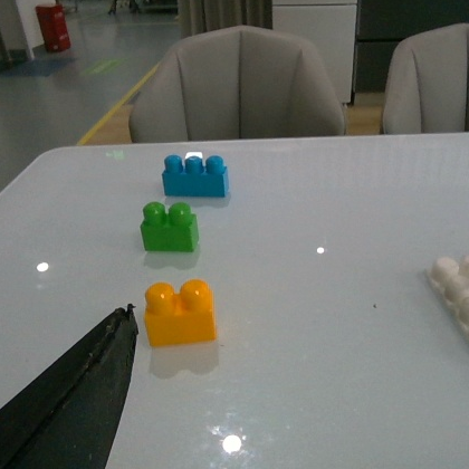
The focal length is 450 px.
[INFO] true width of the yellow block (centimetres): 6
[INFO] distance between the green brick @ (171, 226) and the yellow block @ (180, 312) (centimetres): 15
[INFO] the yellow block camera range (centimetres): 41
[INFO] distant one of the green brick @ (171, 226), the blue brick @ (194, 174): blue brick
